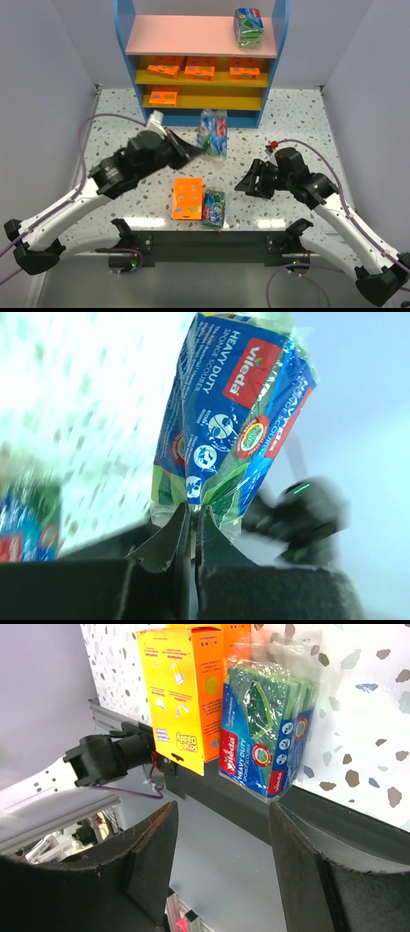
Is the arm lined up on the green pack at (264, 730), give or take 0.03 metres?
no

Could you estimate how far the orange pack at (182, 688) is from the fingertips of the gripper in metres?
roughly 0.176 metres

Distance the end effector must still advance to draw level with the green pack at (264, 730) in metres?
roughly 0.115 metres

